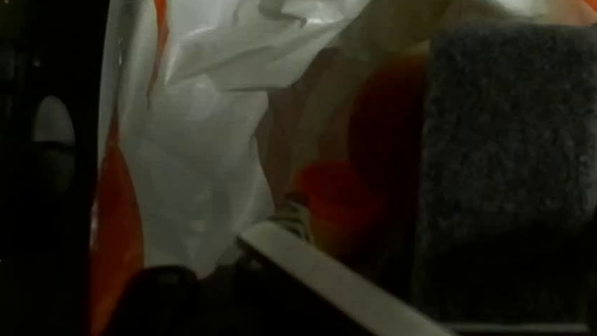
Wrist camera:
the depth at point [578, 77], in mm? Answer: Close to 143 mm.
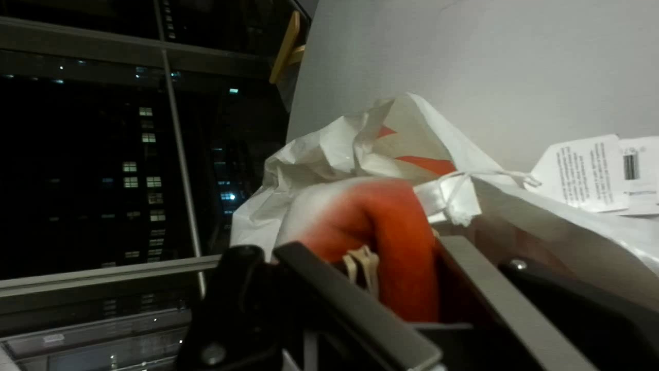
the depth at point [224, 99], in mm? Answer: Close to 2575 mm.
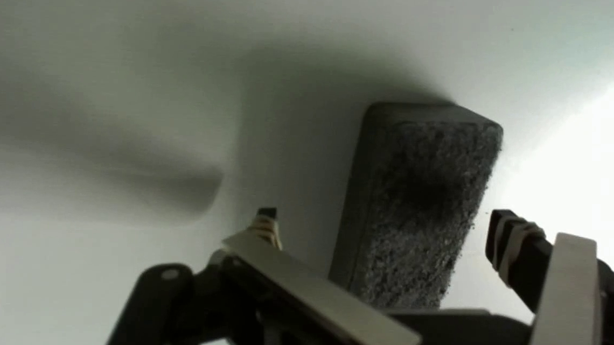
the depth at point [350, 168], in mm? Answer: Close to 169 mm.
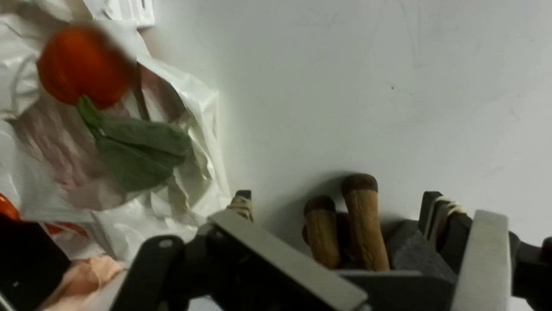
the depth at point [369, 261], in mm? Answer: Close to 256 mm.
